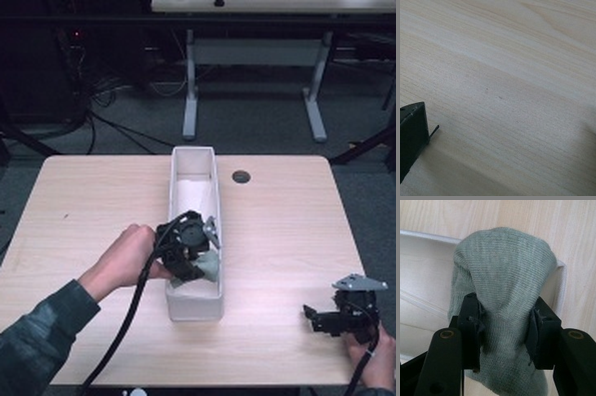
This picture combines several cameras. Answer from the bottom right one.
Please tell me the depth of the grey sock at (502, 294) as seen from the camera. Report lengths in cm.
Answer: Somewhere near 9.2 centimetres.
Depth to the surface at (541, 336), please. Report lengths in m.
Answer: 0.081 metres or so.
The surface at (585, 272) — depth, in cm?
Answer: Somewhere near 23.7 centimetres.
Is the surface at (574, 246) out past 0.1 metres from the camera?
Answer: Yes
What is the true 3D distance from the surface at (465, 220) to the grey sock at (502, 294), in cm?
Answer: Estimated: 19.1 centimetres.
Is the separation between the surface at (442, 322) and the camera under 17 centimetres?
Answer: No
